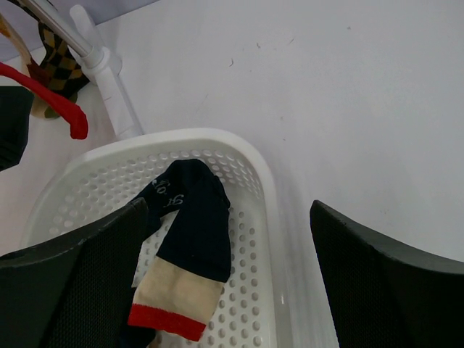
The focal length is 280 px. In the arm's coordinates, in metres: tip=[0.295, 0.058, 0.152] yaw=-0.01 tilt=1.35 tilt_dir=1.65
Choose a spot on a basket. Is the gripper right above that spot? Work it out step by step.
Basket: pixel (217, 138)
Going straight down, the gripper lands at: (279, 254)
Offset right in the image ≈ -0.028 m
Offset up in the image ≈ 0.079 m
Image right, in the arm's axes = (cos(yaw), sin(yaw)) = (cos(-0.01), sin(-0.01)) = (1.000, -0.010)
Image up, in the arm's axes = (-sin(yaw), cos(yaw)) = (0.010, 1.000)
Move = offset right · image right + offset up · image up = -0.028 · (1.000, -0.010) + 0.079 · (0.010, 1.000) = (-0.027, 0.079) m
Goal = tip + move = (0.295, 0.058) + (-0.027, 0.079) = (0.268, 0.137) m
Distance to move = √((-0.027)² + 0.079²) = 0.083 m
Lined up (within 0.02 m)? 0.083 ≥ 0.02, so no
